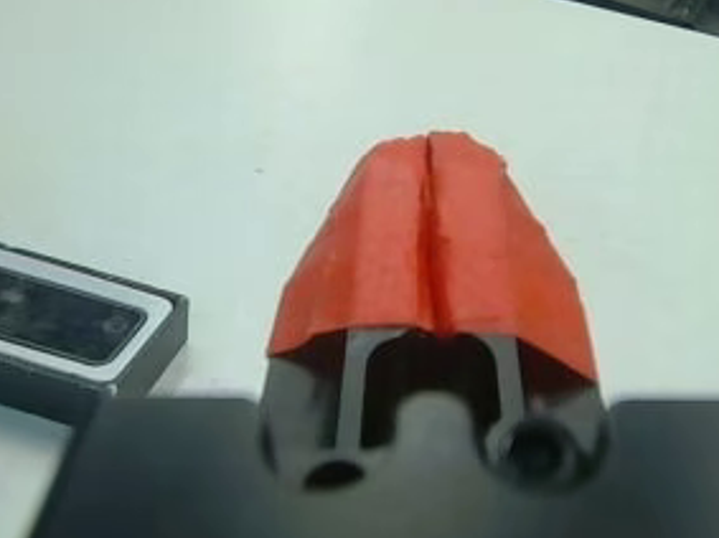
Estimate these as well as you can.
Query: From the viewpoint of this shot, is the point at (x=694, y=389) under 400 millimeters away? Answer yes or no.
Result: Yes
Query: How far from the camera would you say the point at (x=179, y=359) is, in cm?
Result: Roughly 27.8 centimeters
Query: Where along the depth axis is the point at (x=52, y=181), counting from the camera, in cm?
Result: Roughly 35.4 centimeters
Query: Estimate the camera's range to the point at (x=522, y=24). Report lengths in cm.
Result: Roughly 59.1 centimeters
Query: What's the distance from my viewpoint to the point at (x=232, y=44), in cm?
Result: Roughly 49.0 centimeters
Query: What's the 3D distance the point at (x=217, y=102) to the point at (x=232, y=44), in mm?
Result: Roughly 81 millimeters
